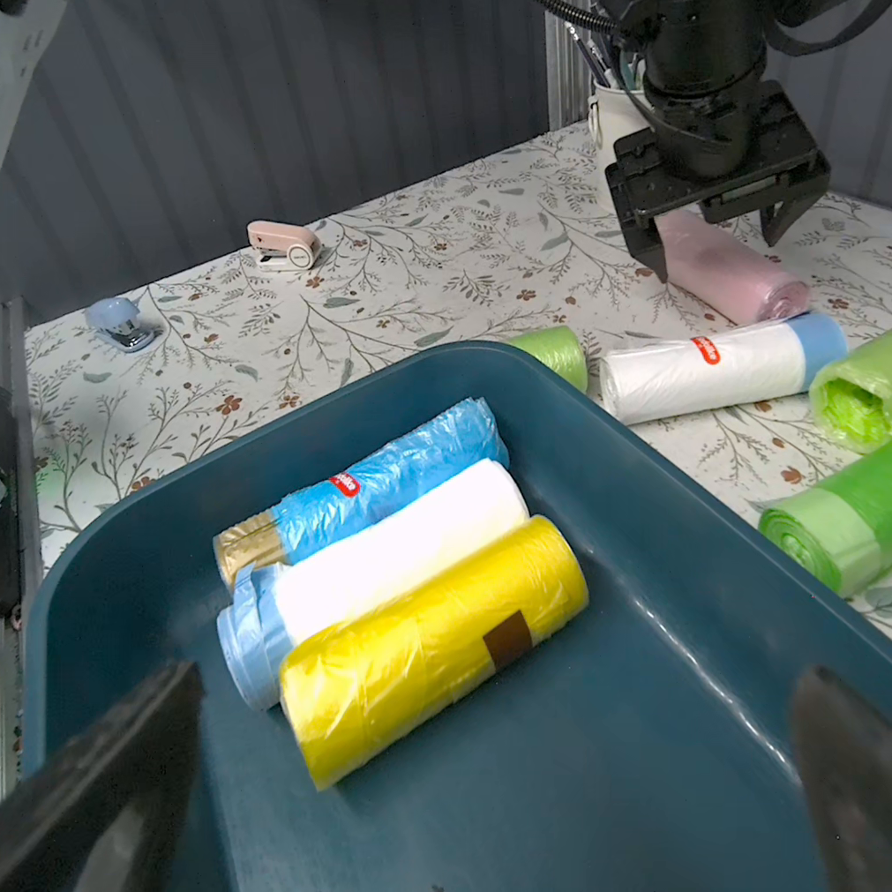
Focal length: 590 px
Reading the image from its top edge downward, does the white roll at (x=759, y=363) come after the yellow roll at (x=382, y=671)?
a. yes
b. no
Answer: b.
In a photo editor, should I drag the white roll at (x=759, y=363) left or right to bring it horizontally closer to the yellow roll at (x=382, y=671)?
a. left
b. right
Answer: a.
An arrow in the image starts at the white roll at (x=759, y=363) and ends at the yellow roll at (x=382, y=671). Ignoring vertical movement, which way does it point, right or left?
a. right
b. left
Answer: b.
